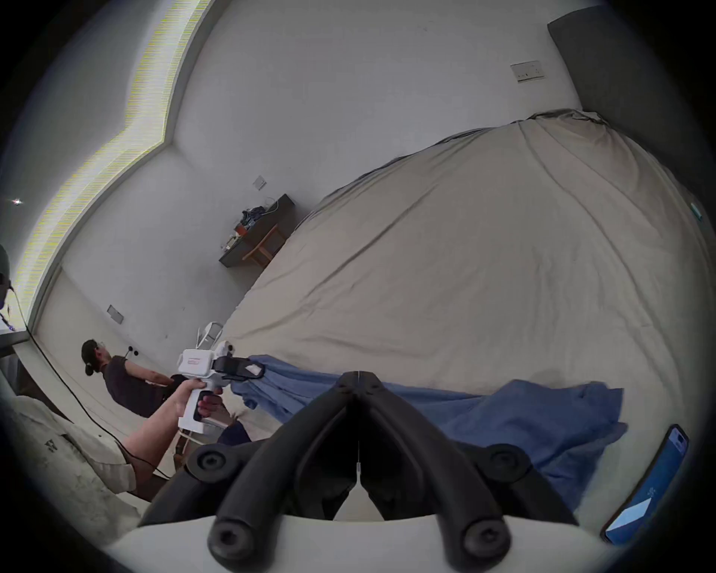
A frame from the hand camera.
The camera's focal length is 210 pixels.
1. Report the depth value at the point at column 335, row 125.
111.4 cm.
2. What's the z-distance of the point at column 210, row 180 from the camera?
184.5 cm.
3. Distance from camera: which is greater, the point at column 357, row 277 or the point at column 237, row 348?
The point at column 237, row 348.
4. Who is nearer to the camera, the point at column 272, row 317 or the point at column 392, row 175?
The point at column 272, row 317.
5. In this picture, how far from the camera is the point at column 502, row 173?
47.0 cm.
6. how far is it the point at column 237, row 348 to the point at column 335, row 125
138.4 cm.
